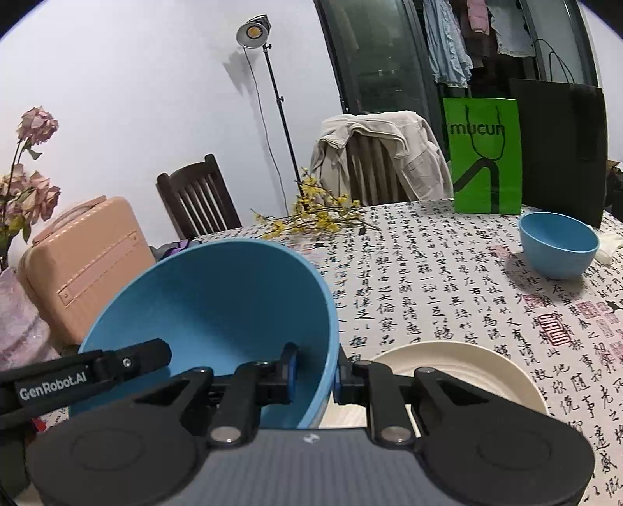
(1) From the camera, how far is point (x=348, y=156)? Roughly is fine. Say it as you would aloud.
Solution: one hundred twenty-six centimetres
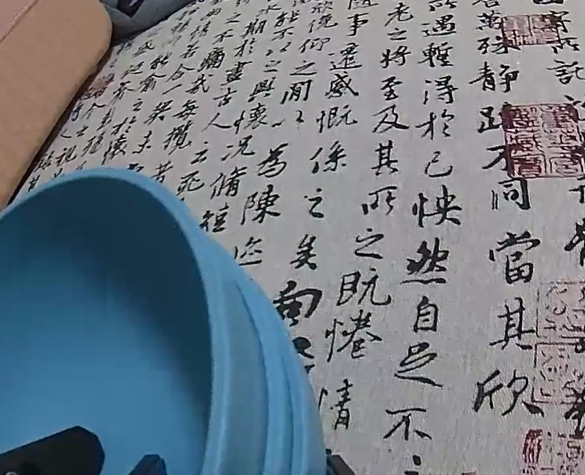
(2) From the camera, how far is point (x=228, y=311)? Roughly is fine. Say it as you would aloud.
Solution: ten centimetres
